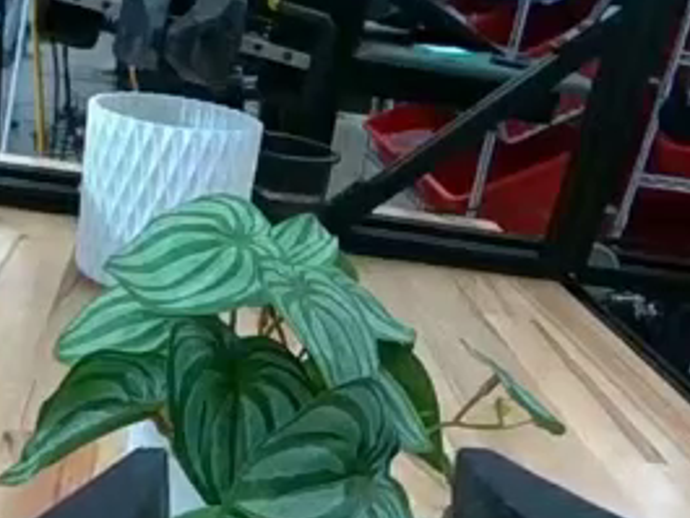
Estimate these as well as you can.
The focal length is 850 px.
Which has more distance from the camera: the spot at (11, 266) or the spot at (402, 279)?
The spot at (402, 279).
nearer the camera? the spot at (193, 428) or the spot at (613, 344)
The spot at (193, 428).
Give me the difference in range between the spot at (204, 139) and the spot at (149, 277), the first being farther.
321 mm.
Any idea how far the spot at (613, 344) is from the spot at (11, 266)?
488 mm.
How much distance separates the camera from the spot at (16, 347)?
469 mm.
